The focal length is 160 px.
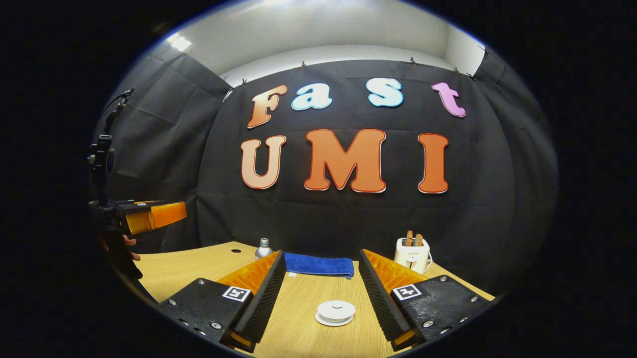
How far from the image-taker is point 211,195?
2.762ft

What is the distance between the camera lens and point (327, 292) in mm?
398

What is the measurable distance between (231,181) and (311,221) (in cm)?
53.1

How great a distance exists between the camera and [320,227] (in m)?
0.695

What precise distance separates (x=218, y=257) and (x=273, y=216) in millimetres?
377

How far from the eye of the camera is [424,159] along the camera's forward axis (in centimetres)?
57.2

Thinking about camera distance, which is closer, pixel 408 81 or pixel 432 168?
pixel 432 168

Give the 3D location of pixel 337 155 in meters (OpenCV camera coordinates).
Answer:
(0.081, -0.140, 0.689)

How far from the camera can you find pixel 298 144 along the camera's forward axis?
73.8cm

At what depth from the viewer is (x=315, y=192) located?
0.701 metres

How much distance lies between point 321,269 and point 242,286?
1.916ft

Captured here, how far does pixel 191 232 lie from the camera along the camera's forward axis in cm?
69.5

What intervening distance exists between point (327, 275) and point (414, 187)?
1.765 ft

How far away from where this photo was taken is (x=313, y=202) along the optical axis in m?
0.701

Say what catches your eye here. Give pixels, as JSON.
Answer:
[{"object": "lidded teacup", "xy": [335, 313]}]

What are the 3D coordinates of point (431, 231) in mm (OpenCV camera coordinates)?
(504, 243, 549)

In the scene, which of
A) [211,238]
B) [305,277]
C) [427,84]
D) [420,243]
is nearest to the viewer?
[420,243]

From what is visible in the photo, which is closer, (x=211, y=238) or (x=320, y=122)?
(x=320, y=122)
